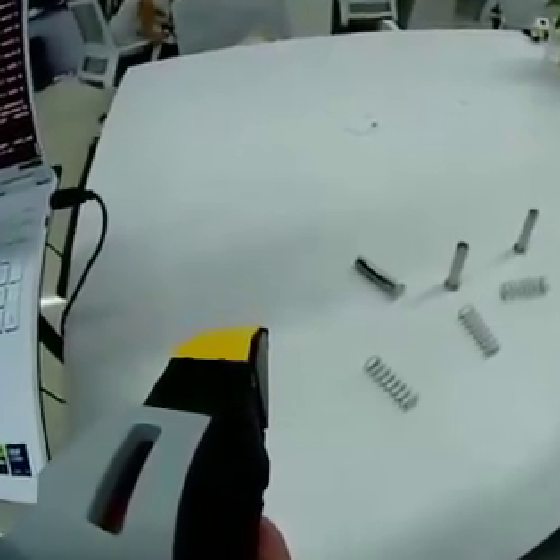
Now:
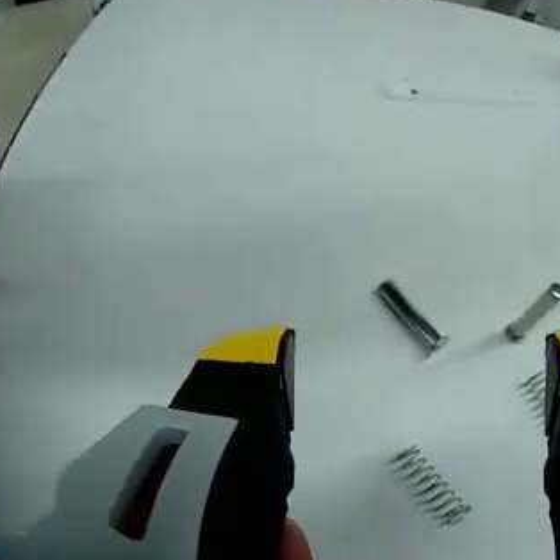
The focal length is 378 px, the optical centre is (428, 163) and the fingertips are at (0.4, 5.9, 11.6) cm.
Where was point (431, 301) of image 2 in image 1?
[392, 264]
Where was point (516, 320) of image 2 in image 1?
[449, 275]
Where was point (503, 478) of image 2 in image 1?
[447, 377]
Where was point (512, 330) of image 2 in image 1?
[449, 282]
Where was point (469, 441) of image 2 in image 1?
[421, 353]
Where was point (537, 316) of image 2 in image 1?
[460, 269]
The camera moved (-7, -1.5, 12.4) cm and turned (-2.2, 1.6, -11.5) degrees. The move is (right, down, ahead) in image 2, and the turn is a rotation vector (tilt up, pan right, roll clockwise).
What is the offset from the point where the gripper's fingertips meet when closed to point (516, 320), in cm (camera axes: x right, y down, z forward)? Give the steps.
In image 1: (449, 275)
Lens distortion: too large to triangulate
Estimated depth ≈ 24.4 cm
Right of the camera ≈ 6.2 cm
Down from the camera ≈ 11.0 cm
From the fingertips = (right, down, depth) - fingertips = (6.2, 11.0, 24.4) - (0.4, 5.9, 11.6) = (5.8, 5.1, 12.8) cm
Between the fingers? no
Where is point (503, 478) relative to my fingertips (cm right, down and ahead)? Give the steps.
In image 1: (447, 377)
Lens distortion: too large to triangulate
Estimated depth ≈ 15.9 cm
Right of the camera ≈ 4.4 cm
Down from the camera ≈ 18.3 cm
From the fingertips = (right, down, depth) - fingertips = (4.4, 18.3, 15.9) - (0.4, 5.9, 11.6) = (4.0, 12.4, 4.3) cm
Between the fingers? no
